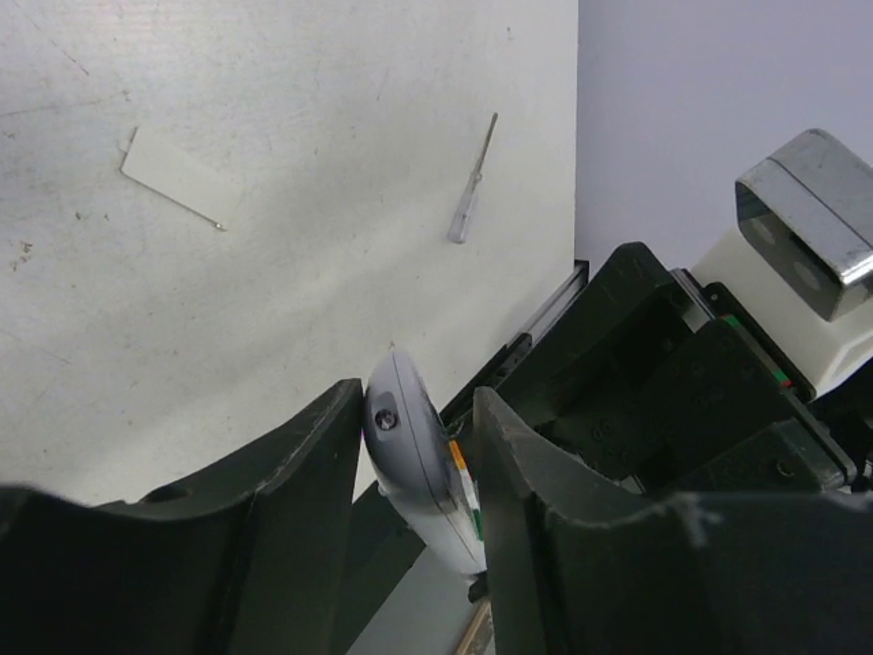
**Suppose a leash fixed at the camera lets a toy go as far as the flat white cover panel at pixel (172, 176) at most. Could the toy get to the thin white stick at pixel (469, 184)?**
no

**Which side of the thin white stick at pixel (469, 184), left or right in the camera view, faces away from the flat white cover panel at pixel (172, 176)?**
right

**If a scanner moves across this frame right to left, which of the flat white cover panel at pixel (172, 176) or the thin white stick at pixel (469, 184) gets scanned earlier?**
the thin white stick

